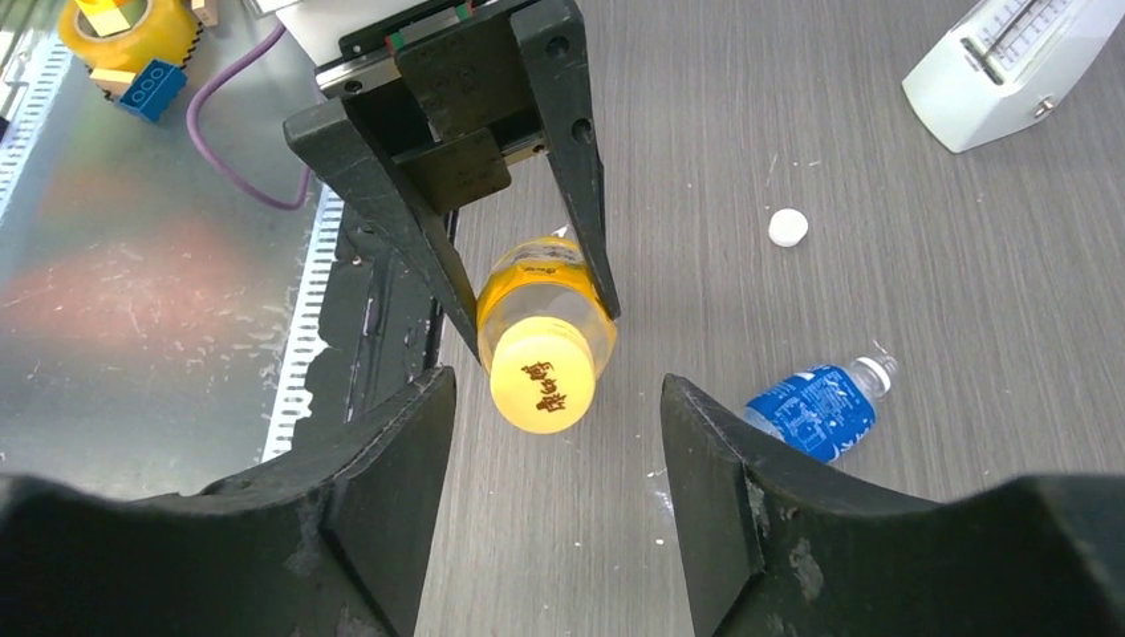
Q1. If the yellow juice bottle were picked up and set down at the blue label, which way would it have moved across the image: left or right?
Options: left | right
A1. right

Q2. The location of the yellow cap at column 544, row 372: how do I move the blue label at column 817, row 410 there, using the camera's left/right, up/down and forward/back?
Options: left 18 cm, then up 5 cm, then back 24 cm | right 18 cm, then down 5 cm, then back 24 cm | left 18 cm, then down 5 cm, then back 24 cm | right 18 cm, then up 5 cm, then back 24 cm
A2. left 18 cm, then up 5 cm, then back 24 cm

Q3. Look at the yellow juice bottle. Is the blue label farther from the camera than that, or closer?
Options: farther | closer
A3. farther

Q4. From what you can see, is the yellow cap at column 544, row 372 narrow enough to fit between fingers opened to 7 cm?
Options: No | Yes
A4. Yes

